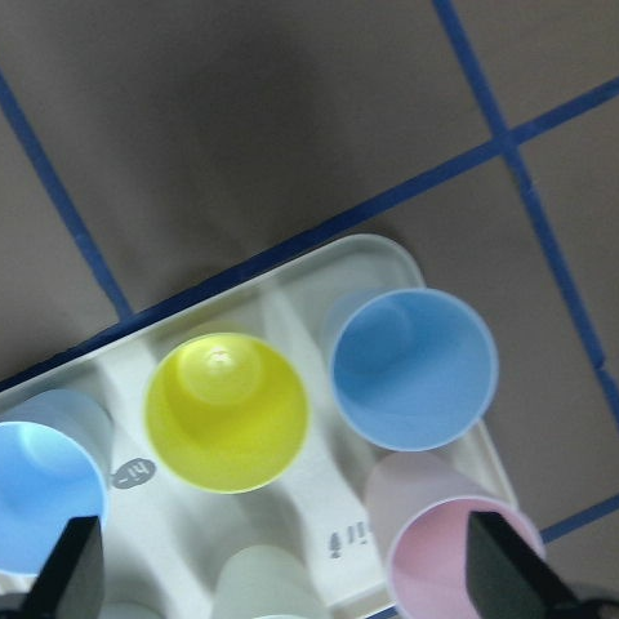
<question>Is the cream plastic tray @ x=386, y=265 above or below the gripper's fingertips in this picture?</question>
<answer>Above.</answer>
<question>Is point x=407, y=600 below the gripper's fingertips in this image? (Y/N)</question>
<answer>Y.</answer>
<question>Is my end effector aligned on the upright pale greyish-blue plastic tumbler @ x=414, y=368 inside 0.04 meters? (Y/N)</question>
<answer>N.</answer>
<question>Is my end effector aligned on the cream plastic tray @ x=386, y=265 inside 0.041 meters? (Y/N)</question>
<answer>N.</answer>
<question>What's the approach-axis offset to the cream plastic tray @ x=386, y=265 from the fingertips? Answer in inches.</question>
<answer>~7.5 inches.</answer>
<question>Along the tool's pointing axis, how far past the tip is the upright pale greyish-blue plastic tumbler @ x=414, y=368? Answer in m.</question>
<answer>~0.161 meters.</answer>
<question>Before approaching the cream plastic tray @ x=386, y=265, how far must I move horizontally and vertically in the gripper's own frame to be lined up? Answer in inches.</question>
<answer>Right: 2.9 inches, up: 2.5 inches.</answer>
